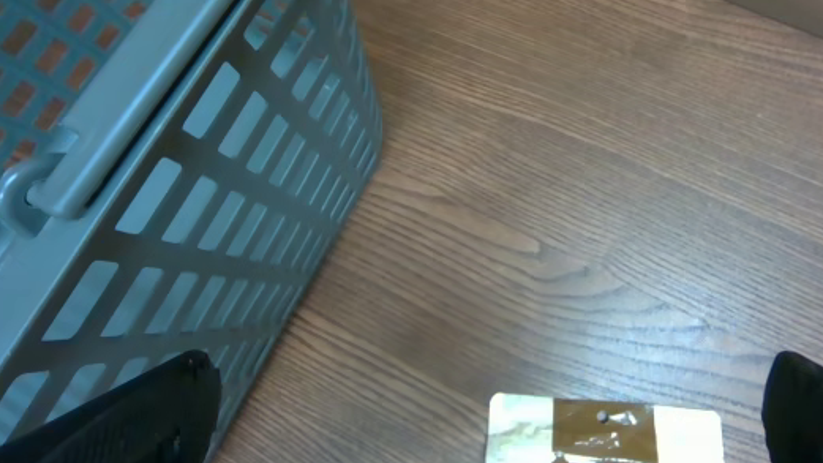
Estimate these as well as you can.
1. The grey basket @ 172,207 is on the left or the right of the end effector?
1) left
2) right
1) left
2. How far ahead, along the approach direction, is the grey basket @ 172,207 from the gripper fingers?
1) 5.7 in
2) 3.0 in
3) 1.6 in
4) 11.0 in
2) 3.0 in
